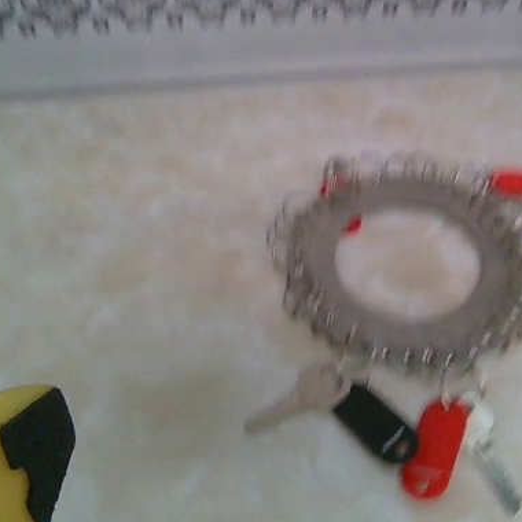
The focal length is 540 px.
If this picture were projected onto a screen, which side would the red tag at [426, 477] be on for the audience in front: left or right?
Right
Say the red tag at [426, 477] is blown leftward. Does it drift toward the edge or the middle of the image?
The middle
